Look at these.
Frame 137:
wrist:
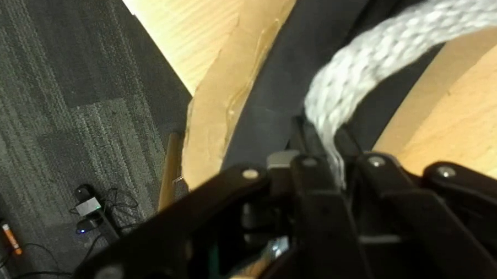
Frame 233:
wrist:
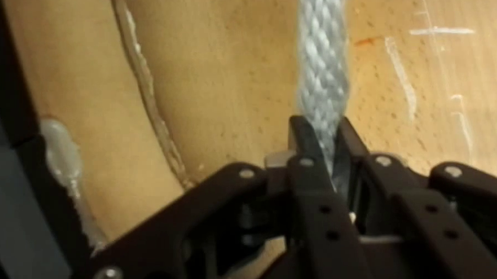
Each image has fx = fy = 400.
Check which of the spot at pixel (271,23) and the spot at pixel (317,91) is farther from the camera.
The spot at pixel (271,23) is further away.
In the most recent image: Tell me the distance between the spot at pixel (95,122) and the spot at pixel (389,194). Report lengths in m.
It's about 0.105 meters.
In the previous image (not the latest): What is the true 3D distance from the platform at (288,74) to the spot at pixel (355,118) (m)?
Close to 0.039 meters.
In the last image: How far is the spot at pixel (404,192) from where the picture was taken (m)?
It's 0.104 meters away.
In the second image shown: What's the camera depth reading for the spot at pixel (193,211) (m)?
I'd say 0.103 meters.
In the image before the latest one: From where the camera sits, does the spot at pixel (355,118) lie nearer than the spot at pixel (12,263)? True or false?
True.
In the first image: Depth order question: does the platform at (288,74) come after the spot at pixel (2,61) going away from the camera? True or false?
False.
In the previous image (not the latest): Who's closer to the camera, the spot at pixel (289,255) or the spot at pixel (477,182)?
The spot at pixel (289,255), I think.
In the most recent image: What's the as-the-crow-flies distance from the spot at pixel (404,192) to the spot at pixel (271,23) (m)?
Around 0.117 meters, point to point.
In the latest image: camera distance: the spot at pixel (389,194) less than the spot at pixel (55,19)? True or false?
True.
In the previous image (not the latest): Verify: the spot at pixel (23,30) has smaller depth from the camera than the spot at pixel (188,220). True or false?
False.
